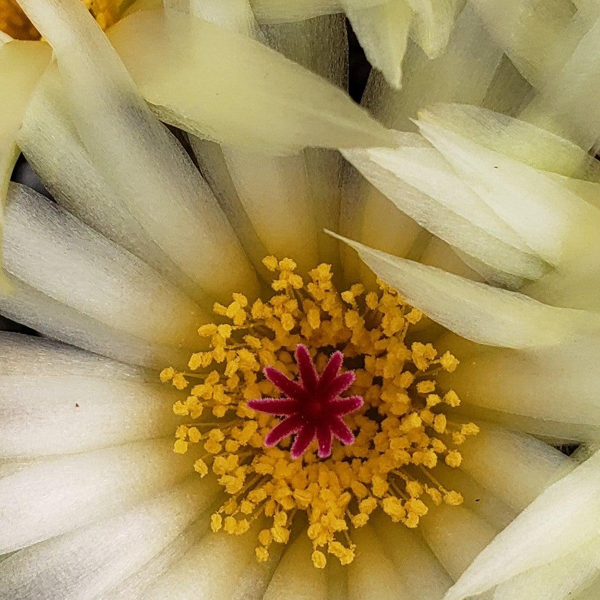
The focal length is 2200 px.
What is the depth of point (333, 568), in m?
0.142
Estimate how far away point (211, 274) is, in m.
0.142
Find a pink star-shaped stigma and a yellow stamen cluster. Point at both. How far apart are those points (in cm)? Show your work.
Pink star-shaped stigma: at (310, 404), depth ≈ 13.7 cm
Yellow stamen cluster: at (378, 428), depth ≈ 14.5 cm
Difference in the image plane ≈ 0.5 cm
Depth difference = 14.5 - 13.7 = 0.8 cm
Straight-line distance = √(difference in the image plane² + depth difference²) = √(0.5² + 0.8²) = 0.9 cm
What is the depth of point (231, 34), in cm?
11.9
